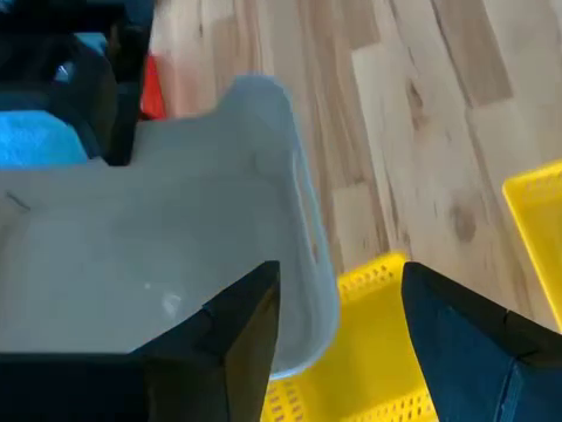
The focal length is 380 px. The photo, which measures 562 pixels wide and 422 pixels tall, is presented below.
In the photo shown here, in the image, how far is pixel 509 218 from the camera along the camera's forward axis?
0.290 meters

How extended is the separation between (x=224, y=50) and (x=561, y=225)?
398mm

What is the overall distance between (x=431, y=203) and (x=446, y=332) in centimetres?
26.3

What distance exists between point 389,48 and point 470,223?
0.192 meters

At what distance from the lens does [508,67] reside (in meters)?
0.316

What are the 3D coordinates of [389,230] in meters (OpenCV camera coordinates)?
(0.097, 0.017, 0.330)

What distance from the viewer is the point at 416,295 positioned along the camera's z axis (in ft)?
0.302

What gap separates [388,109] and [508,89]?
105mm

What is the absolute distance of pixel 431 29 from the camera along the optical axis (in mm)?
357

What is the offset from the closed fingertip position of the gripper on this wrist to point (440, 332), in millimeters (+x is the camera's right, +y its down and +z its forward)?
(15, 6, -29)

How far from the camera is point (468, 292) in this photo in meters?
0.080

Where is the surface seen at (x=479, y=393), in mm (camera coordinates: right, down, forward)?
(36, 33, 65)

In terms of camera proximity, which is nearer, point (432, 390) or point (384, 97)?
point (432, 390)

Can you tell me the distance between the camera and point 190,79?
47.7 centimetres

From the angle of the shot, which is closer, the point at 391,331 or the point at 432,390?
the point at 432,390

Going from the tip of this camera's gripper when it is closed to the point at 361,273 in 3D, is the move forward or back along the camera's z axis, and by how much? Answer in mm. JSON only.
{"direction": "forward", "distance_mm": 175}

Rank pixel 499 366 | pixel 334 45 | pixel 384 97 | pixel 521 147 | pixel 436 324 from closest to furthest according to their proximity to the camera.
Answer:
pixel 499 366 → pixel 436 324 → pixel 521 147 → pixel 384 97 → pixel 334 45

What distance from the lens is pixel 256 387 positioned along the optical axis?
7.9cm

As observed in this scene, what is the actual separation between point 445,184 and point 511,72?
0.115 m

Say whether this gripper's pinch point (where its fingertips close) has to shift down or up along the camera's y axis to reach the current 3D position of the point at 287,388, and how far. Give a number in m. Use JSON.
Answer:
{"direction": "down", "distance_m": 0.130}

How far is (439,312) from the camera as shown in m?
0.079

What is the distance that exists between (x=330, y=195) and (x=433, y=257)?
11.0 cm

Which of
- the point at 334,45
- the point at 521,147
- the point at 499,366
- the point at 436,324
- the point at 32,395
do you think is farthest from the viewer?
the point at 334,45

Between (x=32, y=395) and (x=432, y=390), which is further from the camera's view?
(x=432, y=390)

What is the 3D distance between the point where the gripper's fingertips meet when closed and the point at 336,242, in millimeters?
242

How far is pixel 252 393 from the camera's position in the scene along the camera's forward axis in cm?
7.5

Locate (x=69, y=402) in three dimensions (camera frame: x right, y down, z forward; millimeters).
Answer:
(-19, 18, 36)
